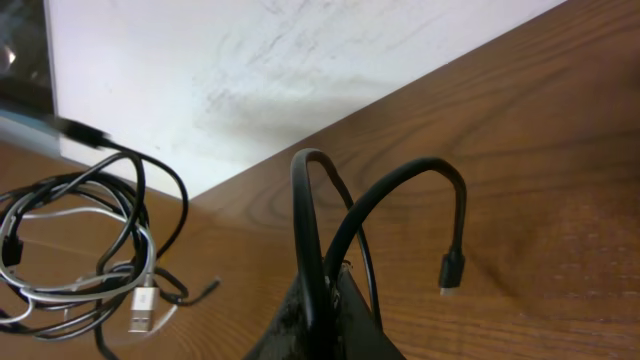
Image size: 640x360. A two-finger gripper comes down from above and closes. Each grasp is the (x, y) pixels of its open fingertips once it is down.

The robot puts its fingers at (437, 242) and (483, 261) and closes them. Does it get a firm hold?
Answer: Yes

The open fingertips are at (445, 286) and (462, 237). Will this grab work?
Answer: No

